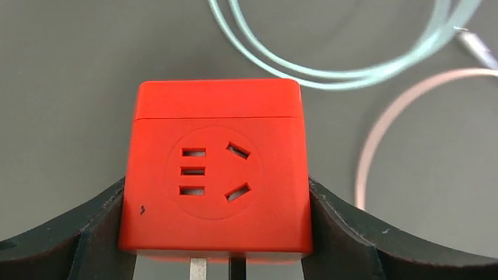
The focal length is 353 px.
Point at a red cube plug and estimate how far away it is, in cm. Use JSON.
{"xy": [215, 180], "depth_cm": 10.7}
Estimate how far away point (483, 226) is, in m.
0.21
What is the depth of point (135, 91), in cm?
18.7
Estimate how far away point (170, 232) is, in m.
0.10
